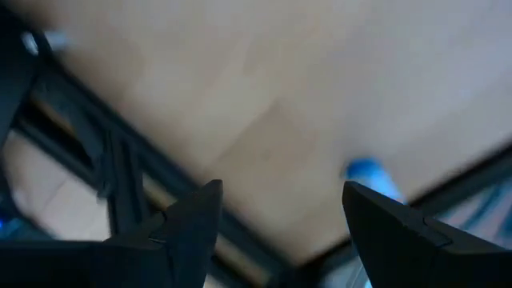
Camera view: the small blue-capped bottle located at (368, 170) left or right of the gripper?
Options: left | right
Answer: right
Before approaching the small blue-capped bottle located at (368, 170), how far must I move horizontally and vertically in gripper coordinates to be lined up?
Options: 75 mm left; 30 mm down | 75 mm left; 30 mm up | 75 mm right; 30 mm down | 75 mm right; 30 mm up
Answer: 75 mm right; 30 mm down
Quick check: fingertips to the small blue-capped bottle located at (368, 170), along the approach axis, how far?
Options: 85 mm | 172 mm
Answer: 85 mm
